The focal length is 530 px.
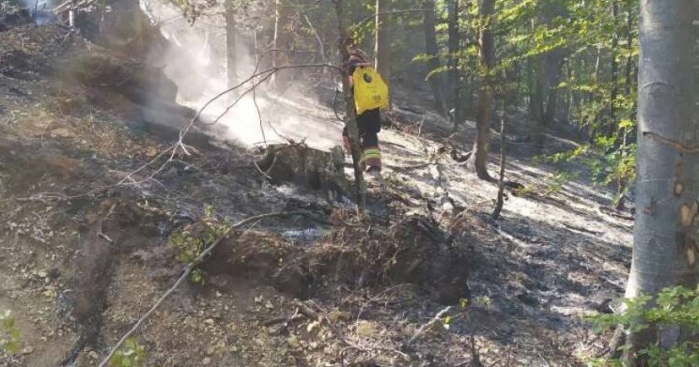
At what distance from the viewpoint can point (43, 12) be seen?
11.1m

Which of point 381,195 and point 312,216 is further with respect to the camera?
point 381,195

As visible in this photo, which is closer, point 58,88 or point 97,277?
point 97,277

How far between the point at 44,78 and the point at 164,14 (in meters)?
7.76

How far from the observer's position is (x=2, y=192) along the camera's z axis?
467 centimetres

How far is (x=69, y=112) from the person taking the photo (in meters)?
6.97

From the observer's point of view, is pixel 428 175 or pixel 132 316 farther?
pixel 428 175

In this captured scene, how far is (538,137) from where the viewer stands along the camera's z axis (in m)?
17.9

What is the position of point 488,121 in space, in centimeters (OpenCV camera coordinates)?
(239, -108, 922)

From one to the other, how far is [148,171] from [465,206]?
407 cm

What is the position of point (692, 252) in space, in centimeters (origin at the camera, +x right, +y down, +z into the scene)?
(211, 42, 335)

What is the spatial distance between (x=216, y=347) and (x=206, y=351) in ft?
0.24

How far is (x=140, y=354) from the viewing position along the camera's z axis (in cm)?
228

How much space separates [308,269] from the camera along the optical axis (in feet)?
14.4

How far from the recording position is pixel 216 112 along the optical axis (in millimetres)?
10453

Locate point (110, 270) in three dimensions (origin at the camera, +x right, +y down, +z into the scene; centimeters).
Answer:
(-188, 68, 417)

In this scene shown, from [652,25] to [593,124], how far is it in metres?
4.84

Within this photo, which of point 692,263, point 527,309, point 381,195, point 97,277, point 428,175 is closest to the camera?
point 692,263

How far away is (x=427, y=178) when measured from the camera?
8547mm

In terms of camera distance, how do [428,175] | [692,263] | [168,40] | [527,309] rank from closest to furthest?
[692,263]
[527,309]
[428,175]
[168,40]

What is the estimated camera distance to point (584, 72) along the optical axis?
2765cm

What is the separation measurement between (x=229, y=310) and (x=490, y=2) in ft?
22.4

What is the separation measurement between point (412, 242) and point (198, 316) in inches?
74.5
